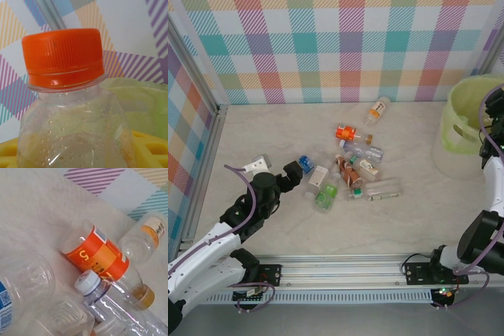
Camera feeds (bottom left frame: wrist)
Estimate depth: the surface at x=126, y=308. About 41.3 centimeters
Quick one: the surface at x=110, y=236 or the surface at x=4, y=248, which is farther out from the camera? The surface at x=110, y=236
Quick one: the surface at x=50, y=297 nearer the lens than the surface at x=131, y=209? Yes
